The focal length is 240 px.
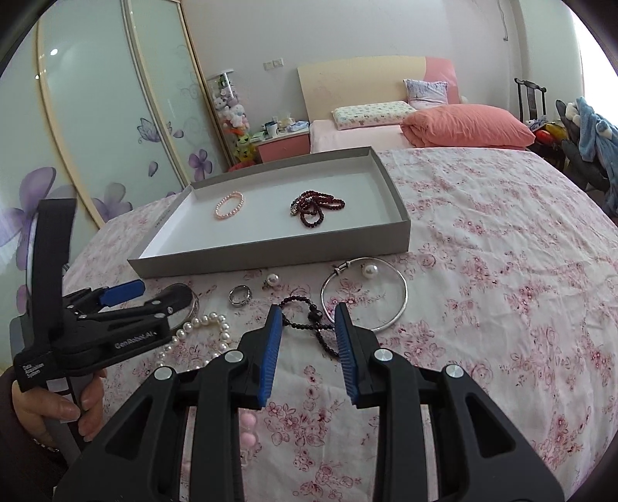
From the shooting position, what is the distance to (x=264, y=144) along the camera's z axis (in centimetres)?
183.0

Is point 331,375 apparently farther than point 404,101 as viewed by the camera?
No

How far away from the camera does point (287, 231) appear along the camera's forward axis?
266 millimetres

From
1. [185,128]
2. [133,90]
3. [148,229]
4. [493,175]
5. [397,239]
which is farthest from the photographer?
[185,128]

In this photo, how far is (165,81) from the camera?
1.174 m

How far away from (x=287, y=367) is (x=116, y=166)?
4.406 feet

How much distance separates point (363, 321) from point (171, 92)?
77.63 inches

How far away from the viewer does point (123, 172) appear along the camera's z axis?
94.0 cm

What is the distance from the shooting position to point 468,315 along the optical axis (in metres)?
0.142

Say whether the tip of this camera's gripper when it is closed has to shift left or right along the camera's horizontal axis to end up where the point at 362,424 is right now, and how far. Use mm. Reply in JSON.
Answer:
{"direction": "right", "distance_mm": 30}

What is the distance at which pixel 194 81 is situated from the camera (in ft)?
5.084

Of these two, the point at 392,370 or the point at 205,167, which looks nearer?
the point at 392,370

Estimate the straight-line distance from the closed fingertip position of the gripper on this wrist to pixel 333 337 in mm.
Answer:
43

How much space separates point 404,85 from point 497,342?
2276 mm

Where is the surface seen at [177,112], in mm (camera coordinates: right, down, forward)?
(-984, -1040, 1367)

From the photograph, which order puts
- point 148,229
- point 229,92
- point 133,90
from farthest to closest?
1. point 229,92
2. point 133,90
3. point 148,229

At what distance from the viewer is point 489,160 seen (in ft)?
1.032

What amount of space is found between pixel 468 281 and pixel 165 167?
167.1 cm

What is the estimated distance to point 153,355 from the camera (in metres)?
0.171

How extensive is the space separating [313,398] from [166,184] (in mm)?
1597

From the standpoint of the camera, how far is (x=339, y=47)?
1511mm

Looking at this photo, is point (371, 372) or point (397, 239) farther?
point (397, 239)

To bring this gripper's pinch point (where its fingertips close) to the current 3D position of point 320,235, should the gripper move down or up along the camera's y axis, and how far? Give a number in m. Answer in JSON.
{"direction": "up", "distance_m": 0.049}

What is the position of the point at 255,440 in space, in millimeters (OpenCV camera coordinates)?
(-33, 118, 111)

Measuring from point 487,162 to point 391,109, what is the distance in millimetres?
1580

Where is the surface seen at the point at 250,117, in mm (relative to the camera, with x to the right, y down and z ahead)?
(-550, -1265, 1974)

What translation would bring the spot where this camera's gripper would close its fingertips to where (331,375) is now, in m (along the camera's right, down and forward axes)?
(0.014, 0.044, 0.009)
